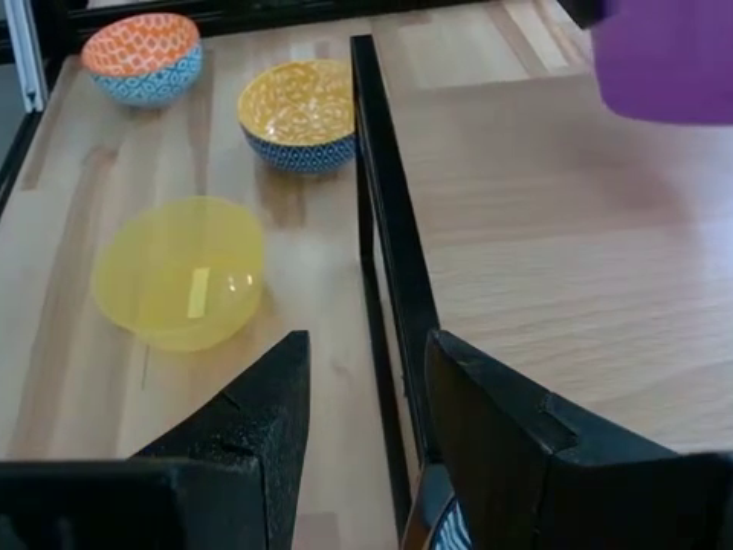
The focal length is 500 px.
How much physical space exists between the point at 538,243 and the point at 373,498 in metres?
0.17

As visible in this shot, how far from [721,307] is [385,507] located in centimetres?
19.4

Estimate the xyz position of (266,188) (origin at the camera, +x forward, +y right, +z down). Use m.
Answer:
(0.441, -0.089, -0.077)

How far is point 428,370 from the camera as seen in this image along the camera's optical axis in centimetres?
10.6

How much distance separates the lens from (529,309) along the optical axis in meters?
0.18

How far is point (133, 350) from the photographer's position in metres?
0.34

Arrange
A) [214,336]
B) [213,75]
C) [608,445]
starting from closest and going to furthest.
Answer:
[608,445] → [214,336] → [213,75]

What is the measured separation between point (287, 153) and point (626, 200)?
258mm

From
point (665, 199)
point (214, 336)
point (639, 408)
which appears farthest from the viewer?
point (214, 336)

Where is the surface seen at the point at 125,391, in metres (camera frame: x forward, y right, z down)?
(0.327, -0.163, 0.079)

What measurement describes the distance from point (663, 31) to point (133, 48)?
1.661 feet

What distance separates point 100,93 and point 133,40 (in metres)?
0.08

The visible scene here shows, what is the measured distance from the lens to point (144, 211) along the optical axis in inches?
16.85

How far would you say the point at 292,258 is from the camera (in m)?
0.39

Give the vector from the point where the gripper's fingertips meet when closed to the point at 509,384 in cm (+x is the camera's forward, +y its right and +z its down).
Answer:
(-2.8, 2.0, -0.1)

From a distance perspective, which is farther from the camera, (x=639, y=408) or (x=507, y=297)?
(x=507, y=297)

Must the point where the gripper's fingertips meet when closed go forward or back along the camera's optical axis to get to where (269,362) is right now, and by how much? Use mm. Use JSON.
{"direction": "back", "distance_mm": 24}

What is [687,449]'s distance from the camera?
155mm

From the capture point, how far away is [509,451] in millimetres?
72

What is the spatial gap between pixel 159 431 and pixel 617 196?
11.33 inches

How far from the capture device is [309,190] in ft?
1.44

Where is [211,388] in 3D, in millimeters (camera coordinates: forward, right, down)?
(327, -104, 76)

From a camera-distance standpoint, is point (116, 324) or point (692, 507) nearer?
point (692, 507)

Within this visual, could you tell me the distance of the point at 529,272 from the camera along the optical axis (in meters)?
0.20

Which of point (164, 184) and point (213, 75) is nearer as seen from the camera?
point (164, 184)

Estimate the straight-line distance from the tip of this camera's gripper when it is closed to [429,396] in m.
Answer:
0.01

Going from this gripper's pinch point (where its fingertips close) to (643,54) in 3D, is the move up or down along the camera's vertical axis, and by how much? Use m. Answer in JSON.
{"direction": "up", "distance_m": 0.093}
